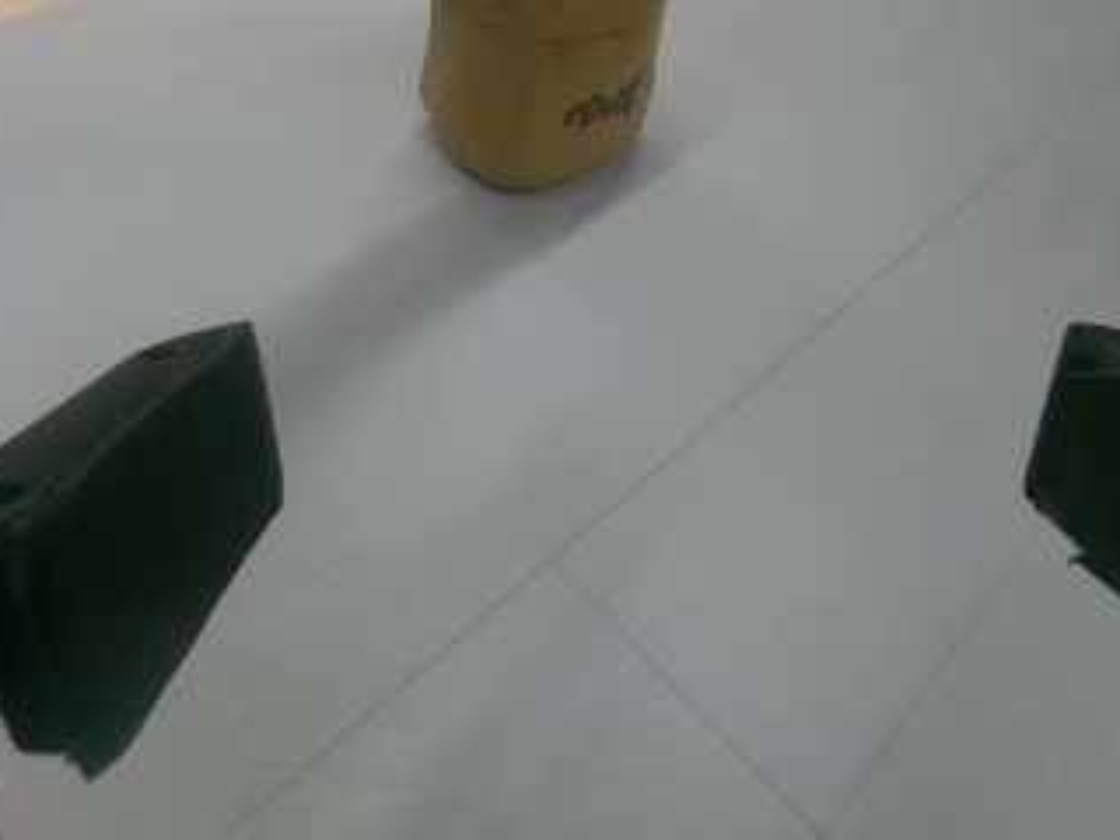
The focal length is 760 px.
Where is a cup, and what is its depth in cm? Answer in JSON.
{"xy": [544, 85], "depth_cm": 24.0}
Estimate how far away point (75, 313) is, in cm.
22.3
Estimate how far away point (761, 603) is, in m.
0.206
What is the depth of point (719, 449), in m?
0.232
